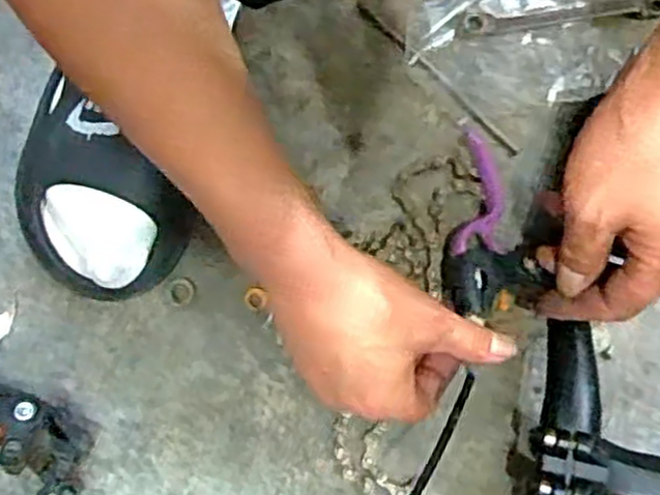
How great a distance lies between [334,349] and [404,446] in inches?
4.75

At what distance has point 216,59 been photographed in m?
0.310

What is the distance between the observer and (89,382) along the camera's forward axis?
0.447 metres

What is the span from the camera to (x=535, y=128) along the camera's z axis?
0.532 metres

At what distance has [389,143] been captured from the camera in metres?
0.515

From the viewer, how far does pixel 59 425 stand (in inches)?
16.53

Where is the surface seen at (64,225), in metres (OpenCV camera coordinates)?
(-0.165, -0.014, 0.436)

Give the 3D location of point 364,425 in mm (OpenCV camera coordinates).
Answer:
(19, 108, 463)

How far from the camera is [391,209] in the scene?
1.661 feet

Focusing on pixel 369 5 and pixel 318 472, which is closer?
pixel 318 472

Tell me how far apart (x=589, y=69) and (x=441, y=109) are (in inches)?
4.22

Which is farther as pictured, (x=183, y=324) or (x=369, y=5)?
(x=369, y=5)

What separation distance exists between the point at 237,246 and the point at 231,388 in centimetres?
13.7

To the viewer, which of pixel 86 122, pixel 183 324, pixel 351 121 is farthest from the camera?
pixel 351 121

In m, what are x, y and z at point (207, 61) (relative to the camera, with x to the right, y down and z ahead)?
(-0.052, -0.079, 0.305)

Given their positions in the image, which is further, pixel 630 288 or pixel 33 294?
pixel 33 294

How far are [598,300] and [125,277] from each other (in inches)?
10.37

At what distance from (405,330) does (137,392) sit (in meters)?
0.183

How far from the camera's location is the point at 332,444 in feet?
1.512

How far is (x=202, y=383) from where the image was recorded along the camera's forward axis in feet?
1.510

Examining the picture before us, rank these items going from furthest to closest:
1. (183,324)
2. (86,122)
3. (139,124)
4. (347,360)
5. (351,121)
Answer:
(351,121) > (183,324) > (86,122) > (347,360) > (139,124)

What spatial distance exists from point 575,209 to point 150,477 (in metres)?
0.283

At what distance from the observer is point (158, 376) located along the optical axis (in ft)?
1.499
